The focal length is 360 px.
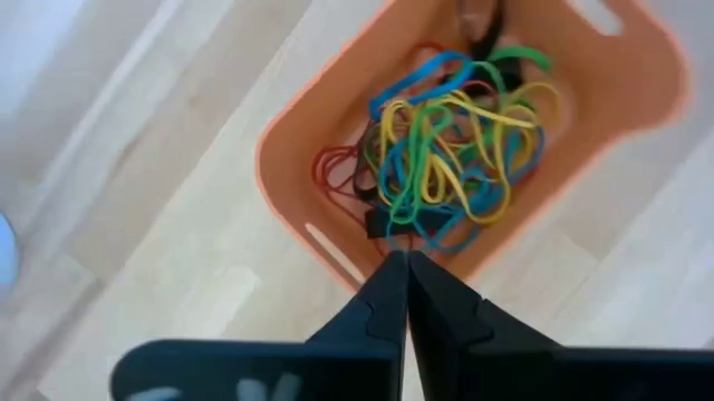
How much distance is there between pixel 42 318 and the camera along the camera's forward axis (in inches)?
11.20

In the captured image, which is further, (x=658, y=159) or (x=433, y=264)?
(x=658, y=159)

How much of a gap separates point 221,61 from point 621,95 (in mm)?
266

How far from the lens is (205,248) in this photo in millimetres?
275

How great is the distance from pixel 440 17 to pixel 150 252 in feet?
0.89

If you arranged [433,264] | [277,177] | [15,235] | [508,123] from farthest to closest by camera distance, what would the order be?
[15,235], [508,123], [277,177], [433,264]

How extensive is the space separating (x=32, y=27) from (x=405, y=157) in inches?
11.98

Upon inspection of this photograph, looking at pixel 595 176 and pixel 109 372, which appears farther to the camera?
pixel 109 372

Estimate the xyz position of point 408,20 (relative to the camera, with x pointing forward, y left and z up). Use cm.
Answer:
(21.1, -2.9, 10.8)

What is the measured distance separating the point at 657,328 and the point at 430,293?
0.909ft

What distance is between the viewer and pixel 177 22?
0.27 meters

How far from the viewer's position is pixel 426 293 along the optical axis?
7.8 centimetres

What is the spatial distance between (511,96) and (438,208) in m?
0.09

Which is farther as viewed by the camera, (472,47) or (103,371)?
(103,371)

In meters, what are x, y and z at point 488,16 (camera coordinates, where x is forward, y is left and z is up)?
(0.230, -0.082, 0.121)

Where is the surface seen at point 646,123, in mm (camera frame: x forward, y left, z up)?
(189, -152, 43)

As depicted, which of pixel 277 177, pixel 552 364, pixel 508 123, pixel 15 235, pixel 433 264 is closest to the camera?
pixel 552 364

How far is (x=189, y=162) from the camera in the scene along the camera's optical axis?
0.897 feet

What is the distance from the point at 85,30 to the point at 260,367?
1.137 feet

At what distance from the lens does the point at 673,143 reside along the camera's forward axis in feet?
0.83

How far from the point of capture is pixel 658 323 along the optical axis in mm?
256

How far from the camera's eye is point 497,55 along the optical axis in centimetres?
23.9

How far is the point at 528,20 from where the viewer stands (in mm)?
230
